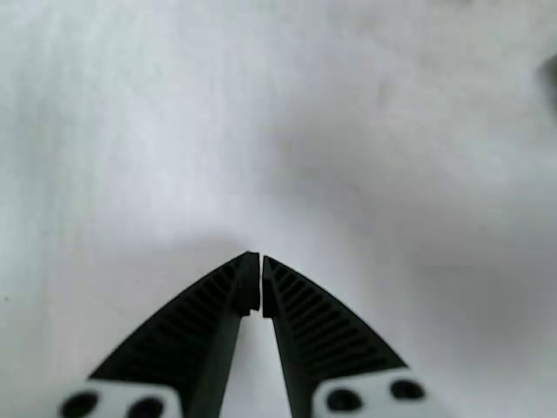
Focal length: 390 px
1. i need the depth for the spot at pixel 298,133
1: 27.4 centimeters 2: 101.8 centimeters 3: 52.8 centimeters 4: 14.2 centimeters
4
2. Distance between the spot at pixel 374,272 and the spot at pixel 432,345 please
1: 1.5 centimeters 2: 3.0 centimeters
2
3. How far does the spot at pixel 432,345 lie from the point of view of this shot?
1: 28.8 centimeters 2: 13.1 centimeters
2
4. Please report the distance between the lens and the spot at pixel 413,358.
1: 20.0 centimeters 2: 13.1 centimeters 3: 5.7 centimeters 4: 8.6 centimeters
2
5. does the spot at pixel 184,128 sit further than 8.2 centimeters away from the lens
1: Yes 2: No
1
6. The spot at pixel 464,176 — depth?
1: 9.2 centimeters 2: 29.4 centimeters 3: 13.6 centimeters 4: 20.0 centimeters
3
7. Determine the distance from the spot at pixel 184,128 to the spot at pixel 413,358.
1: 16.8 centimeters 2: 11.4 centimeters 3: 24.7 centimeters
2
8. How far into the scene is the spot at pixel 431,156, counting from the camera?
1: 13.8 centimeters 2: 22.9 centimeters 3: 38.1 centimeters
1
